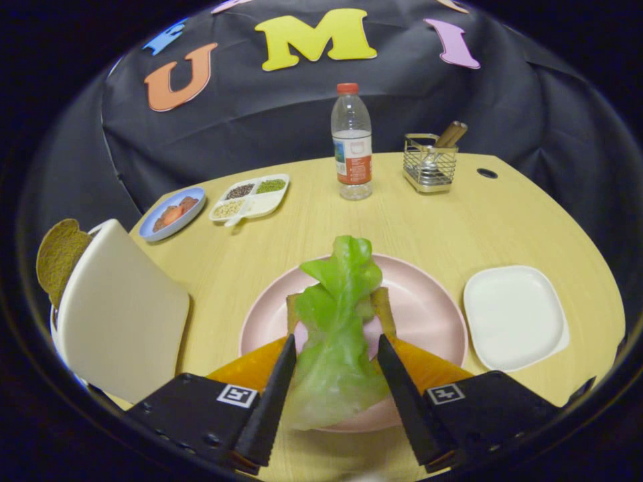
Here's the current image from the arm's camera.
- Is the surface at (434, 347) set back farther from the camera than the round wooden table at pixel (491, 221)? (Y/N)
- N
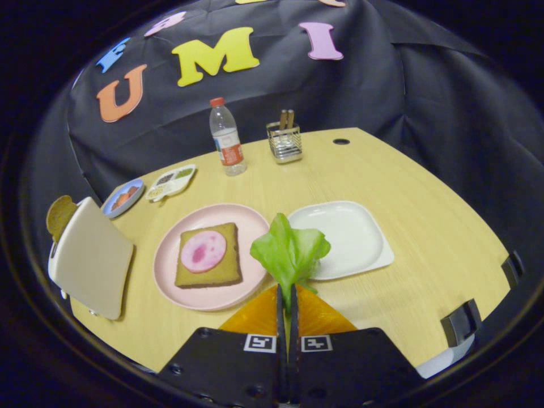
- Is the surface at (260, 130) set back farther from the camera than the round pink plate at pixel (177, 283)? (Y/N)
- Y
